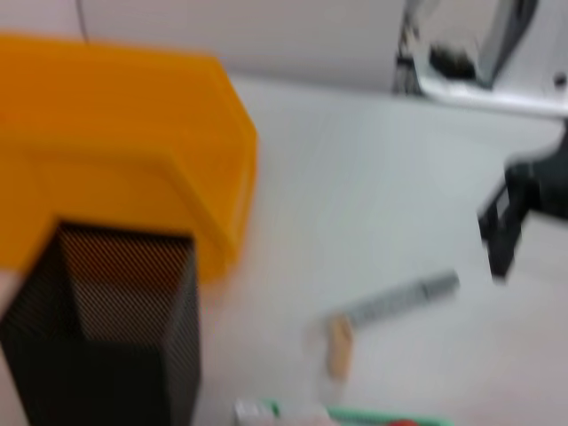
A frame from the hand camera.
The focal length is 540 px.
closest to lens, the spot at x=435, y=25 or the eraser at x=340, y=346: The eraser at x=340, y=346.
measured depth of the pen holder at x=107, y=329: 31.6 cm.
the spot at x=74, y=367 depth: 23.3 cm.
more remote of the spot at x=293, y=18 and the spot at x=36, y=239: The spot at x=293, y=18.
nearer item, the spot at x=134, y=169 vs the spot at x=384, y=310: The spot at x=134, y=169.
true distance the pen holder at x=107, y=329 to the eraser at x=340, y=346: 13.8 cm.
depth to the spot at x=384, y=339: 36.4 cm.
